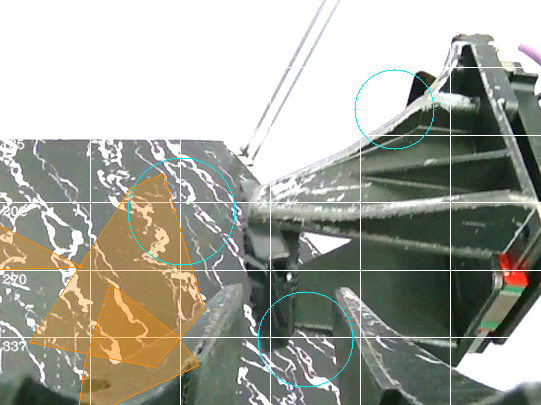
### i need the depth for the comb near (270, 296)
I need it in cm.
Depth: 16.6 centimetres.

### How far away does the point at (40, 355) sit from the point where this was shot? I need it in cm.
Its depth is about 44.0 centimetres.

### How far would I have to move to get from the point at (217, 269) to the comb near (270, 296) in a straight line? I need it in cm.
About 47.7 centimetres.

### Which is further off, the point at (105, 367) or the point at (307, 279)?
The point at (105, 367) sits farther back.

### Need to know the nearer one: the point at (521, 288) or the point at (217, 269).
The point at (521, 288) sits closer.

